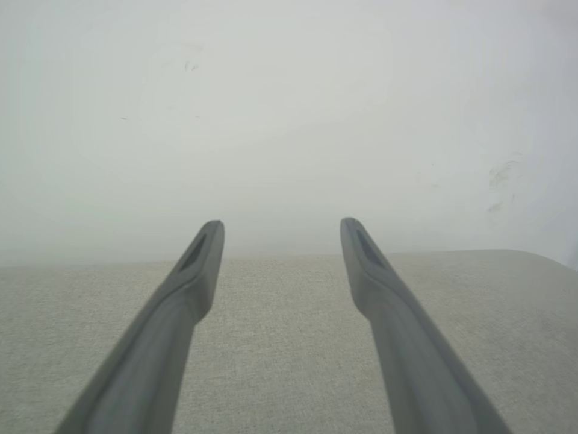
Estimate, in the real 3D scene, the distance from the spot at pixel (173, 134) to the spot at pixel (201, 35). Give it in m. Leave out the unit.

0.165

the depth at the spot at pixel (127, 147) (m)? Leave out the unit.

0.503

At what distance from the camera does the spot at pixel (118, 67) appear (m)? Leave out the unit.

0.450

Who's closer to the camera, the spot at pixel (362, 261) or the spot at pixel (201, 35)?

spot at pixel (362, 261)

